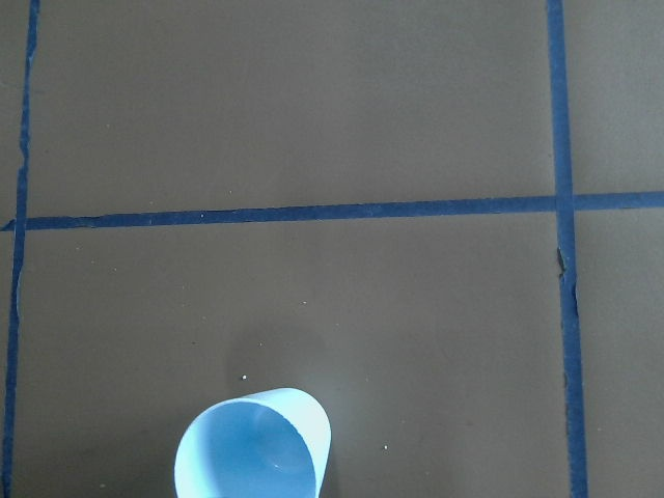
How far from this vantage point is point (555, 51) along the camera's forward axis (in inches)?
12.24

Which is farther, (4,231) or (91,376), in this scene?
(4,231)

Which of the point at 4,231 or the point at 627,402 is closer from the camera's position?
the point at 627,402

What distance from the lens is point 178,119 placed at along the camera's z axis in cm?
35.6

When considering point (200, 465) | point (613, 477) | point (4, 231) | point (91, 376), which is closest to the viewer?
point (200, 465)

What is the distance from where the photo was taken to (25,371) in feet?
1.193

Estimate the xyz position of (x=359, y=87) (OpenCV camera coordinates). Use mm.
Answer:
(18, -111, 333)

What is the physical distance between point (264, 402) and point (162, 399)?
0.134 metres

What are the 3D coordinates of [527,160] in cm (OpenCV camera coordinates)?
(12.5, -5.6, 30.9)

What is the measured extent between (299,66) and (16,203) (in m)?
0.247

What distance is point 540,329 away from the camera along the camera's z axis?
0.983 feet

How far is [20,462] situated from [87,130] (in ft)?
0.842

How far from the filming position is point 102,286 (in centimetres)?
35.7

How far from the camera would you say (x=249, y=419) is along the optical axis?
1.034 feet

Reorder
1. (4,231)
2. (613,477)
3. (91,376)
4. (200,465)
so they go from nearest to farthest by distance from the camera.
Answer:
(200,465)
(613,477)
(91,376)
(4,231)

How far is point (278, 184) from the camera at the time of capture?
33.8cm

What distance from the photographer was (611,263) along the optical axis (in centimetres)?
29.5

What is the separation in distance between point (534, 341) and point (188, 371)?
0.767 feet

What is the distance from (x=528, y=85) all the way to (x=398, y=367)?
0.203 m

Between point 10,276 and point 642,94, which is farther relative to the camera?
point 10,276

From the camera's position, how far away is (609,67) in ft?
0.998

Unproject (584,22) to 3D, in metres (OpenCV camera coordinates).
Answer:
(0.163, -0.146, 0.309)

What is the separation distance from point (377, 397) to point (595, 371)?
0.442ft
